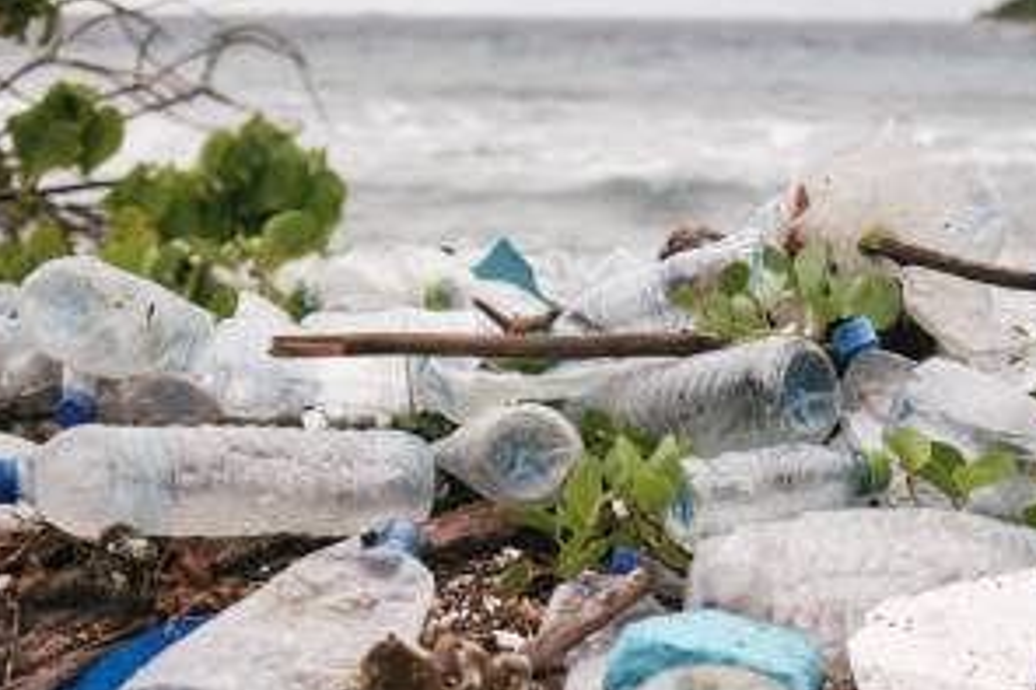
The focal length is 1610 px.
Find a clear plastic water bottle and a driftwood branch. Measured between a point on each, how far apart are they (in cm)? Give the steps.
Clear plastic water bottle: pixel (218, 481), depth: about 110.1 cm
Driftwood branch: pixel (495, 345), depth: about 110.8 cm
Difference across the image: about 21.1 cm
Depth difference = 110.8 - 110.1 = 0.7 cm
Total distance = sqrt(difference across the image^2 + depth difference^2) = sqrt(21.1^2 + 0.7^2) = 21.1 cm
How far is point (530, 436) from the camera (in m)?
1.11
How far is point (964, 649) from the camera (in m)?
0.87
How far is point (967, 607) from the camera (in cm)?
89.6
